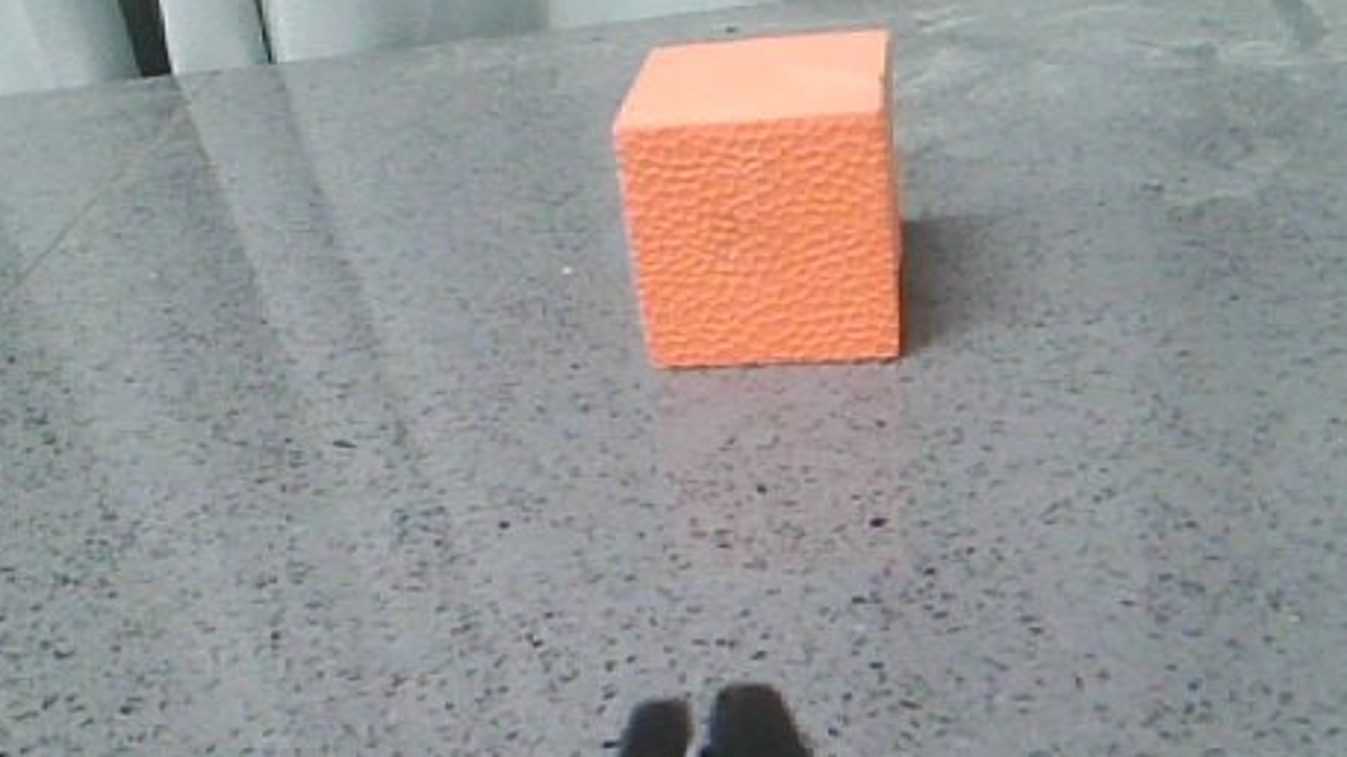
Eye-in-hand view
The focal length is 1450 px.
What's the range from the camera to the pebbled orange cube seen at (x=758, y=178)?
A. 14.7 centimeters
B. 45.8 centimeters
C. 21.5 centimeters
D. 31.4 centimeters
D.
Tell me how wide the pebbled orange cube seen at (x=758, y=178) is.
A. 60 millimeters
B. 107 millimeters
A.
